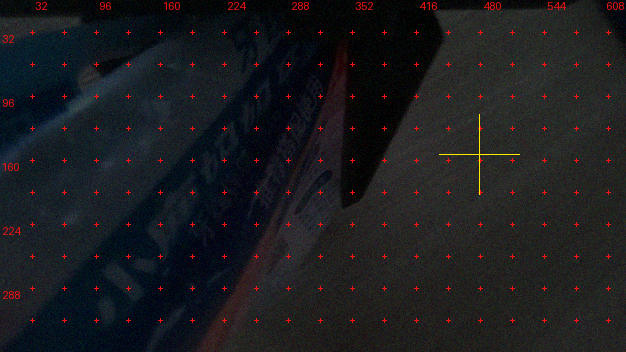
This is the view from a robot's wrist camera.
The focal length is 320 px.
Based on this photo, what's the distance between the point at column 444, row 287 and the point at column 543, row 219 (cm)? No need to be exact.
10 cm

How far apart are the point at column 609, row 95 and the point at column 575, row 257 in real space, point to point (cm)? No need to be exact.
14 cm

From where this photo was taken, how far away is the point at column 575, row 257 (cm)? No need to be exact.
25 cm

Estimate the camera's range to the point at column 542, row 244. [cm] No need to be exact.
24 cm

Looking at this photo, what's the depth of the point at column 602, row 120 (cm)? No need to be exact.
26 cm

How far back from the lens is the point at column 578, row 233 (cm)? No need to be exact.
25 cm

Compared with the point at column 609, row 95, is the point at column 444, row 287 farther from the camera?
no

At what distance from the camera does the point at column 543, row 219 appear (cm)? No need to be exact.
24 cm

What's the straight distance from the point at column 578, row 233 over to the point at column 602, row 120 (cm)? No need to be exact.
10 cm

